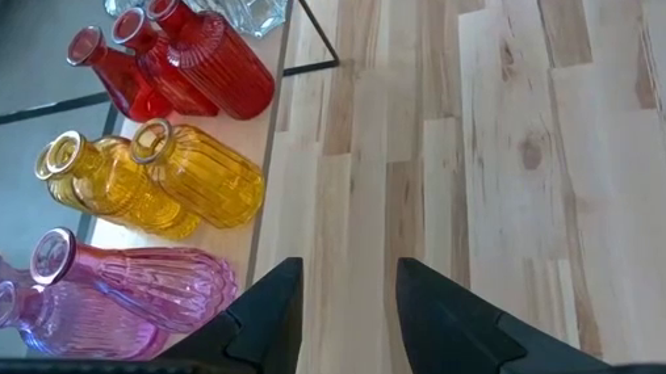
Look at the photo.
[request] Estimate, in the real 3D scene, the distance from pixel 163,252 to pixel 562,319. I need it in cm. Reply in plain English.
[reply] In the real scene, pixel 163,252 and pixel 562,319 are separated by 34.7 cm, point to point.
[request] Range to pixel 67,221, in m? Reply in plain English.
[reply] In camera coordinates, pixel 67,221 has a depth of 2.025 m.
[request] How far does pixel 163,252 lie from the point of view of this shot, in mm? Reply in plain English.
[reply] In this image, the depth of pixel 163,252 is roughly 304 mm.
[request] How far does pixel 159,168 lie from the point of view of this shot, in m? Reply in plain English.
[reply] Pixel 159,168 has a depth from the camera of 0.294 m.
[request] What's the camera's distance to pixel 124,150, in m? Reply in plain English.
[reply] The distance from the camera to pixel 124,150 is 0.323 m.
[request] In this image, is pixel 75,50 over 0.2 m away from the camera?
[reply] yes
